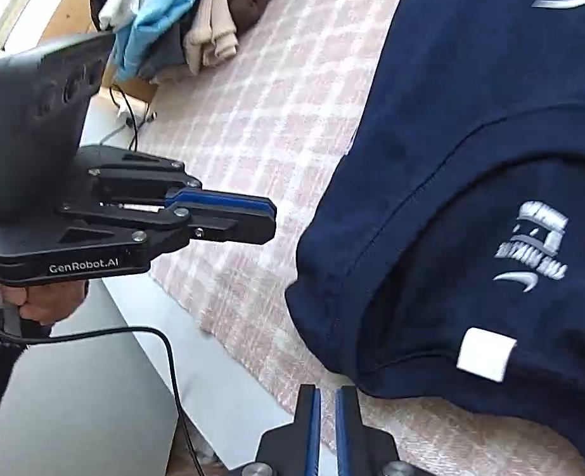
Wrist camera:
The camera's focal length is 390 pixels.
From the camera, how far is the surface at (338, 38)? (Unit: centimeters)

It's 30.6 cm away.

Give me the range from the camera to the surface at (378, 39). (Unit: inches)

I'd estimate 10.7 in.

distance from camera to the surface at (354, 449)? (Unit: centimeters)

About 8.4 cm.

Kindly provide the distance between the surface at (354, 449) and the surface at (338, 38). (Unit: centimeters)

~31.7 cm

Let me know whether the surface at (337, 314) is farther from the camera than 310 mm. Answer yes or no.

no

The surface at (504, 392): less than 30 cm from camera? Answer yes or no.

yes

